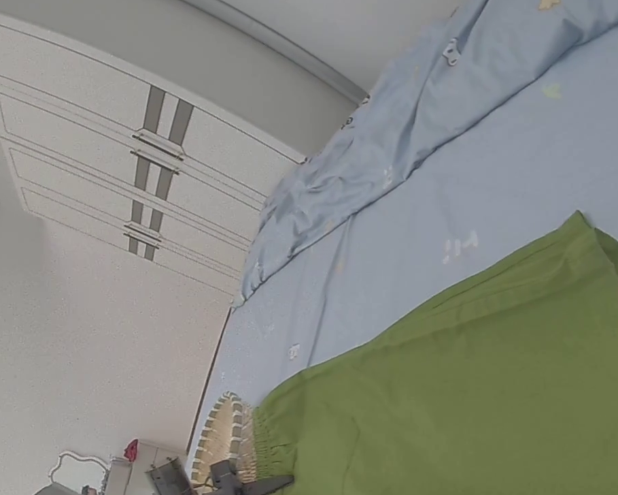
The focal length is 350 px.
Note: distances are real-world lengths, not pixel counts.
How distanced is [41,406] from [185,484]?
11.517 ft

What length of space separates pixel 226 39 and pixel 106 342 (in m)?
2.77

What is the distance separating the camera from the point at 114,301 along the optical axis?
2953 millimetres

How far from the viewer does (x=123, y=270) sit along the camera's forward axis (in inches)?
107.22

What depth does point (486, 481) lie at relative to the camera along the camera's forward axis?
0.19 m

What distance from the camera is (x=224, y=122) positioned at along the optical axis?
1.38 metres

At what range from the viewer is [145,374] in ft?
10.19

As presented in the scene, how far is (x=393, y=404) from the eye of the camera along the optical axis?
0.31 m

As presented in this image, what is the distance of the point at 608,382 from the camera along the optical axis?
0.531ft

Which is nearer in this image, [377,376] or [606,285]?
[606,285]

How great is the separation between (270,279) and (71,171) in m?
1.48

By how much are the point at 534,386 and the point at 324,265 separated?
0.55m

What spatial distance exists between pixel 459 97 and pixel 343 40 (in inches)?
47.71

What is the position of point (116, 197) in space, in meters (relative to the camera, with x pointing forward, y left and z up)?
(1.952, 1.076, 0.319)

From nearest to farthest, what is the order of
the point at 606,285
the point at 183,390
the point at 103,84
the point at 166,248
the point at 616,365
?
the point at 616,365 < the point at 606,285 < the point at 103,84 < the point at 166,248 < the point at 183,390

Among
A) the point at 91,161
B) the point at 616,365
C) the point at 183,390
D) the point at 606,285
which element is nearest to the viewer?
the point at 616,365

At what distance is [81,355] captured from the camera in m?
2.97

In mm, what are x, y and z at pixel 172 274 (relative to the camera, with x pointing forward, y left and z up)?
(2611, 1017, -168)

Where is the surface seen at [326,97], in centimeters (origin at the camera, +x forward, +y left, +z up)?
(163.2, -6.6, 68.9)

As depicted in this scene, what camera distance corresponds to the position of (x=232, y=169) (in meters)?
1.58

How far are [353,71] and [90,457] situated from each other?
146.13 inches

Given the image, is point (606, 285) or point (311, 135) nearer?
point (606, 285)
